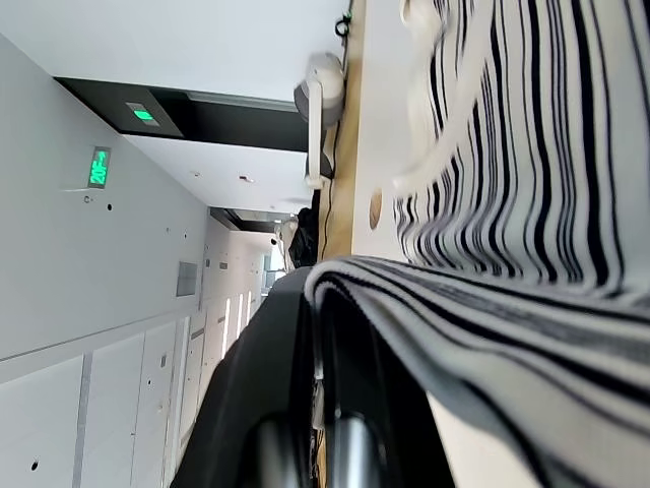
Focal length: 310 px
I need to know if point x=642, y=439 is closer than 5.1 inches to the camera. Answer: yes
Need depth of point x=526, y=131 from the camera. Answer: approx. 4.5 inches
For point x=479, y=155 and point x=26, y=121, which is farther from the camera? Answer: point x=26, y=121
Is point x=632, y=413 out past 6.7 inches from the camera? Answer: no
point x=57, y=70 further from lens than point x=463, y=380 Answer: yes
Give the 3D distance separating point x=57, y=70 and point x=26, y=121. Answer: approx. 15.7 inches
So how far is point x=479, y=155 from point x=463, y=380? Answer: approx. 4.2 inches
